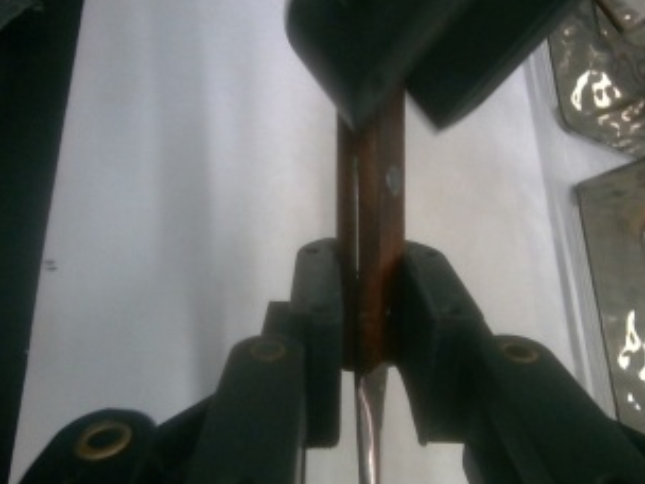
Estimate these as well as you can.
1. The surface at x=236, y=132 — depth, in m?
0.154
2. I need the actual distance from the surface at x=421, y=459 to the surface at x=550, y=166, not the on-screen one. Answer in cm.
17.5
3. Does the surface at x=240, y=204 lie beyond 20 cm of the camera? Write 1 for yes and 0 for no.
0
